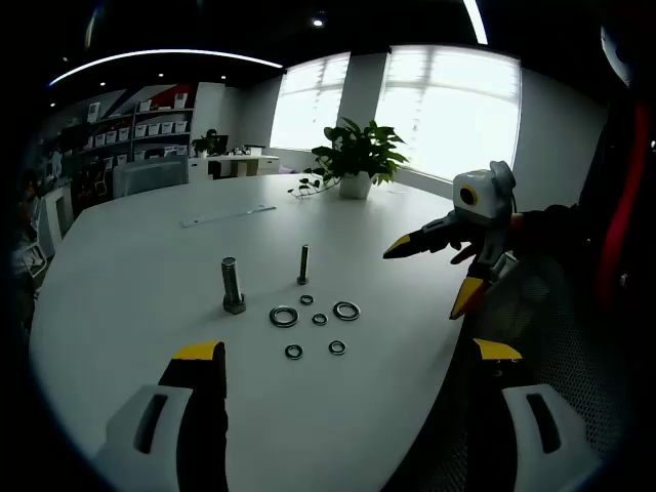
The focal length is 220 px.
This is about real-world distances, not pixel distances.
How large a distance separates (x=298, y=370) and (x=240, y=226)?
1.345 ft

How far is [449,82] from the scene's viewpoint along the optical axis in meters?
1.736

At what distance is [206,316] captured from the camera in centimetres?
22.3

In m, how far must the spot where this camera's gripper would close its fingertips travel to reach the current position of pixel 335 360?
0.110

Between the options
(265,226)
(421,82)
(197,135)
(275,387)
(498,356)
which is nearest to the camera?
(498,356)

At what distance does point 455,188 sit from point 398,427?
27.8cm

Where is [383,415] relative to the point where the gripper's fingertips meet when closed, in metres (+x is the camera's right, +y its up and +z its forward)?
(0.036, -0.092, 0.037)

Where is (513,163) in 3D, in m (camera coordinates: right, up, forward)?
(1.778, 0.894, 1.574)

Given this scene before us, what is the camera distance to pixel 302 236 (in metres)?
0.494

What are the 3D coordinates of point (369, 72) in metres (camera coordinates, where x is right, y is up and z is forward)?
(0.411, 2.517, 2.284)

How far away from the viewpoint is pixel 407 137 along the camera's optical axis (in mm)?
2313

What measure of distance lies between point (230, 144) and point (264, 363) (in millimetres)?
5645

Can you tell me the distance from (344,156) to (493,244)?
29.06 inches

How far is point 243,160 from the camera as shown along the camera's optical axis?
2.814 m

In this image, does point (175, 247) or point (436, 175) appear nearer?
point (175, 247)

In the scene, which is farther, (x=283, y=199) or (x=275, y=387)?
(x=283, y=199)

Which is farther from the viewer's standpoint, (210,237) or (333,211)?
(333,211)

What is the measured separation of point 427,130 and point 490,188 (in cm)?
250.1

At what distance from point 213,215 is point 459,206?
0.588 meters

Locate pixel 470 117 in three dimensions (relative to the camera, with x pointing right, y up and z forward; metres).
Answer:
(1.454, 1.480, 1.755)

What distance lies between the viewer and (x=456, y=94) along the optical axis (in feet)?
5.749

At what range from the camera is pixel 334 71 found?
2.686 meters

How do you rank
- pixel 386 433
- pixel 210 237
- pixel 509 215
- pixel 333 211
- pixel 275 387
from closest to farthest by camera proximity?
pixel 386 433
pixel 275 387
pixel 509 215
pixel 210 237
pixel 333 211

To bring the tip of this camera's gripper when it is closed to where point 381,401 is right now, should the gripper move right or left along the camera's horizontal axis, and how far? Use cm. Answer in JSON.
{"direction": "right", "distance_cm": 3.6}

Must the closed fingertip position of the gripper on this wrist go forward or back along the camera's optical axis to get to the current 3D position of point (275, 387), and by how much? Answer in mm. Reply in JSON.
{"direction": "forward", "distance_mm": 50}

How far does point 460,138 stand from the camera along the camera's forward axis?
6.292 feet

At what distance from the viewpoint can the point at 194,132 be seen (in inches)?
133.23
